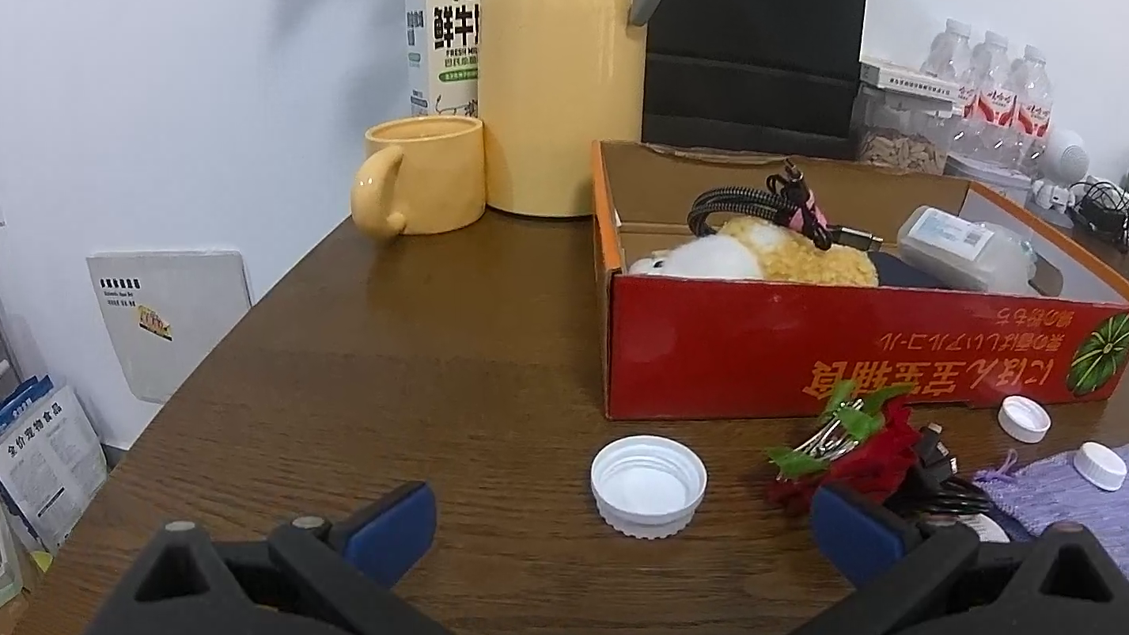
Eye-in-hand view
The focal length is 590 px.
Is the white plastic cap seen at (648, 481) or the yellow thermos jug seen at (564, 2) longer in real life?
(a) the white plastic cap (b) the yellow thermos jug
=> b
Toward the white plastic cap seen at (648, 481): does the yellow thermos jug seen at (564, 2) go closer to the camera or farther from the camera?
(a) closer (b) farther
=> a
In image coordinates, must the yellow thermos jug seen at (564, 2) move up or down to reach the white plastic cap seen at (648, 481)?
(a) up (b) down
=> b
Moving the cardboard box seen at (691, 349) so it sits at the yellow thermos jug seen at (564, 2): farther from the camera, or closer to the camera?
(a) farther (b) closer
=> a
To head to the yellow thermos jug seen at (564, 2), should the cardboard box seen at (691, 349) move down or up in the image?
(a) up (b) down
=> a
